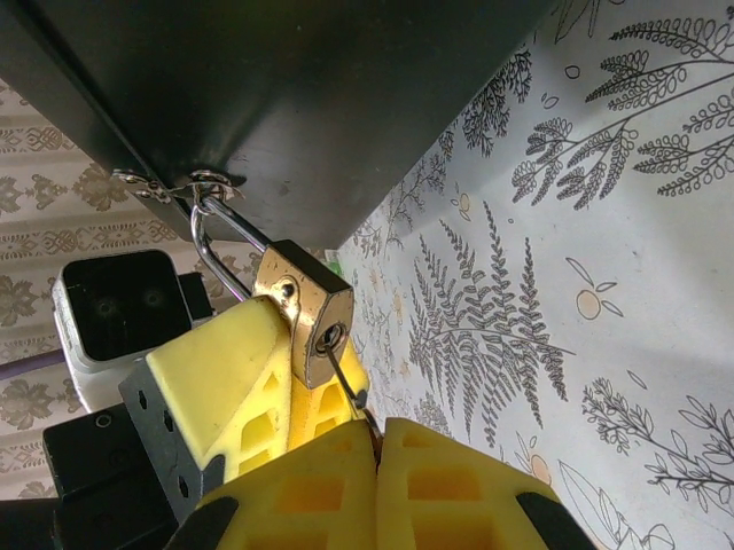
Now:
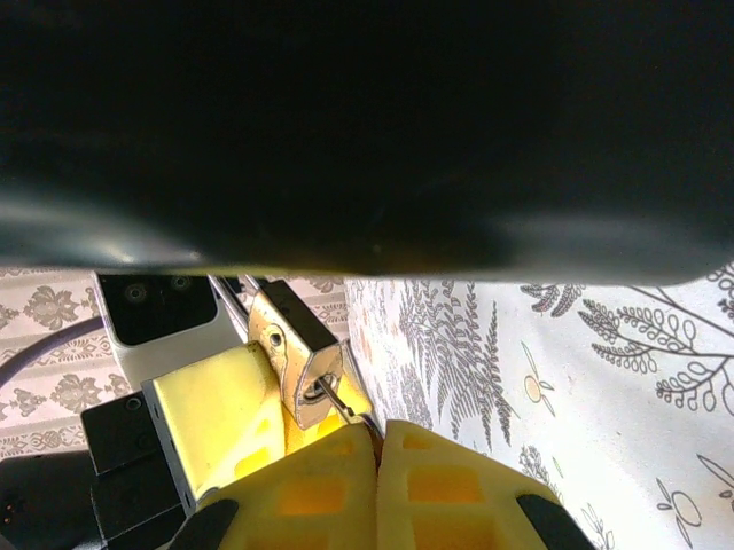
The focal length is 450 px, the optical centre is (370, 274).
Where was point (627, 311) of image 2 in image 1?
[697, 117]
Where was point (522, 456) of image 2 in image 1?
[585, 402]
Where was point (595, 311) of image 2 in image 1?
[655, 149]
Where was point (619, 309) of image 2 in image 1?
[686, 124]
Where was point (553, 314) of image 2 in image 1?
[602, 195]
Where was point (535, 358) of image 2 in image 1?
[586, 264]
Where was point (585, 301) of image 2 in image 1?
[640, 149]
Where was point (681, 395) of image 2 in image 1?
out of view
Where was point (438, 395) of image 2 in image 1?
[465, 406]
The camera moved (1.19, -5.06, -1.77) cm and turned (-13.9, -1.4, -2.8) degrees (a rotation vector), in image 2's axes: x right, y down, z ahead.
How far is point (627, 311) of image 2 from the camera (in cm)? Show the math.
Match in image 1: (697, 117)
Lens distortion: small
Corrected for the turn = (697, 117) rotated by (13.9, 1.4, 2.8) degrees = (768, -5)
Disparity in y = -5 - 311 = -316 px
Pixels from centre = -5 - 274 = -279 px
Depth = (focal length · move down - pixels from centre · move ahead) / disparity = (450 · (-5.06) - (-279) · (-1.77)) / (-316) = (-2277 - 493.83) / (-316) = -2770.83 / (-316) = 8.8 cm
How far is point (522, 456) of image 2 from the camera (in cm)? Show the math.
Match in image 1: (585, 402)
Lens distortion: small
Corrected for the turn = (585, 402) rotated by (13.9, 1.4, 2.8) degrees = (586, 301)
Disparity in y = 301 - 456 = -155 px
Pixels from centre = 301 - 274 = 27 px
Depth = (focal length · move down - pixels from centre · move ahead) / disparity = (450 · (-5.06) - 27 · (-1.77)) / (-155) = (-2277 - (-47.79)) / (-155) = -2229.21 / (-155) = 14.4 cm
